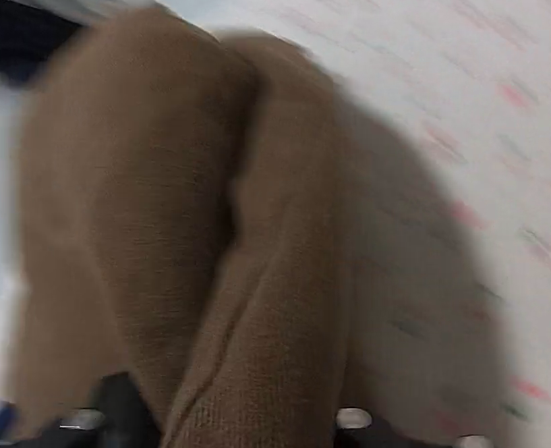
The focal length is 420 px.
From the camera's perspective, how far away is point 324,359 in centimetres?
8.1

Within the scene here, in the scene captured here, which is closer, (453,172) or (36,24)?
(453,172)

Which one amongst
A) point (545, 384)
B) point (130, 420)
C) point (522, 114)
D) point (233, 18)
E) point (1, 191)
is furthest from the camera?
point (1, 191)

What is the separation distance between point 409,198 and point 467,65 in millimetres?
74

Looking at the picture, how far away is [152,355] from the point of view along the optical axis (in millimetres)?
88

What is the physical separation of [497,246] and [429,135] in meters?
0.067

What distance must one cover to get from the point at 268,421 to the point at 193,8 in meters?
0.607

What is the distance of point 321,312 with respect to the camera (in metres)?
0.086

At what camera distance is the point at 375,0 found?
0.812ft

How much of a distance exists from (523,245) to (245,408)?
0.112 meters

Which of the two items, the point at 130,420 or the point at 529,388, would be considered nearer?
the point at 130,420

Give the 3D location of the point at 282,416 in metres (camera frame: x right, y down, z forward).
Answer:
(0.002, 0.034, 0.069)

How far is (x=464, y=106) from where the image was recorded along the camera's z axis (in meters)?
0.172

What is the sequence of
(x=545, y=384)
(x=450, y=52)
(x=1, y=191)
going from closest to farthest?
1. (x=545, y=384)
2. (x=450, y=52)
3. (x=1, y=191)

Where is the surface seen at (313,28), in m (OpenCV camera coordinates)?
(0.032, -0.148, 0.291)

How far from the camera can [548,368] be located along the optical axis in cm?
10.4

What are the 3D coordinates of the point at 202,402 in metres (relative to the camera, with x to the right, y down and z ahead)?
(-0.013, 0.033, 0.070)

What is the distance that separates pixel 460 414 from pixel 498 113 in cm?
12.0

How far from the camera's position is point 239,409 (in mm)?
69

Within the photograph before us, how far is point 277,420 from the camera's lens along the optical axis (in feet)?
0.224

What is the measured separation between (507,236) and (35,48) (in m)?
2.395

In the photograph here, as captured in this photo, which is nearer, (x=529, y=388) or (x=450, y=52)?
(x=529, y=388)

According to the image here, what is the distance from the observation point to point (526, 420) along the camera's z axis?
102 millimetres
